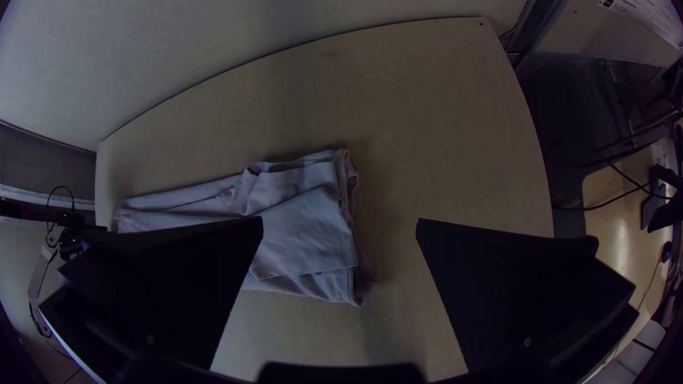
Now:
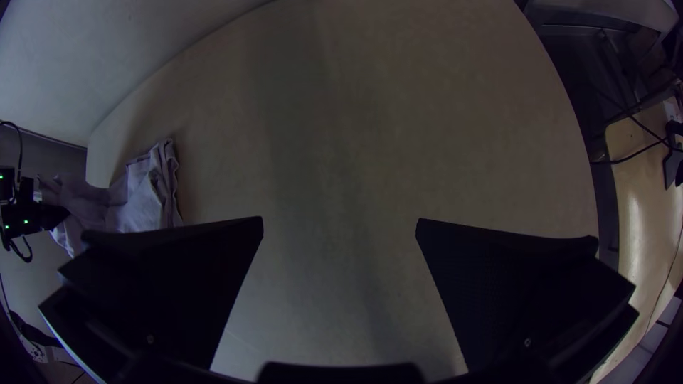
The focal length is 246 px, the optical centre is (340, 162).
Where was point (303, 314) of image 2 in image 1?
[311, 326]
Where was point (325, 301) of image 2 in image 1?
[329, 317]
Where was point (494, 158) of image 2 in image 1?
[469, 219]
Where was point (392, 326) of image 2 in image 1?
[379, 337]
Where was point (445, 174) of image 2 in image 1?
hidden
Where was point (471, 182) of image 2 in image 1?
hidden
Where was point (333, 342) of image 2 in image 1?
[333, 347]
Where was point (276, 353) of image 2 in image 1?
[286, 354]
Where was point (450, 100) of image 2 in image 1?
[439, 170]
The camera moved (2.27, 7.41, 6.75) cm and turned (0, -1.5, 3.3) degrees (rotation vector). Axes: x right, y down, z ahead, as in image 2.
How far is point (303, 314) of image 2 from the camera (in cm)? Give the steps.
Match in image 1: (311, 326)
Lens distortion: too large to triangulate
Depth ≈ 25.5 cm
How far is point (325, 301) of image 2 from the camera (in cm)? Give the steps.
Match in image 1: (329, 317)
Lens distortion: too large to triangulate
Depth ≈ 25.3 cm
